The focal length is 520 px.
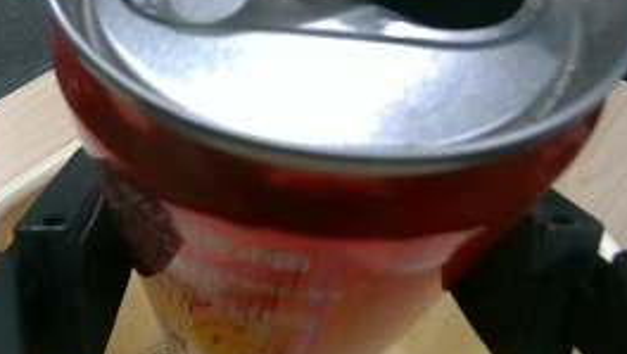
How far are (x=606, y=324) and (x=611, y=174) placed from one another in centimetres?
35.6

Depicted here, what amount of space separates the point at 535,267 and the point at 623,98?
1.374 feet

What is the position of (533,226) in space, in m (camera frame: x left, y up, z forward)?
(-0.031, -0.007, 0.079)

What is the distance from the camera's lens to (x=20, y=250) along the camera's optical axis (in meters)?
0.07

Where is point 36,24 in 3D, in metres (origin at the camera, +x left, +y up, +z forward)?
(0.750, 0.411, 1.284)

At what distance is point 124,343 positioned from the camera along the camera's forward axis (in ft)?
0.83

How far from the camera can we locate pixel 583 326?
3.11 inches

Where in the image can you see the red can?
(309, 207)

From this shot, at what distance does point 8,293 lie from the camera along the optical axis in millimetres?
60

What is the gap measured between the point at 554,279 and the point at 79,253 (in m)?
0.07

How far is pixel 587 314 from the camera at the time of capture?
0.08m

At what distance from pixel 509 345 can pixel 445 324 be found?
18.3cm

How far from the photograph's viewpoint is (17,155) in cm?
32.7

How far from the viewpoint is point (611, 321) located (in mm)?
71

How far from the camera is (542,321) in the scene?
0.08 metres
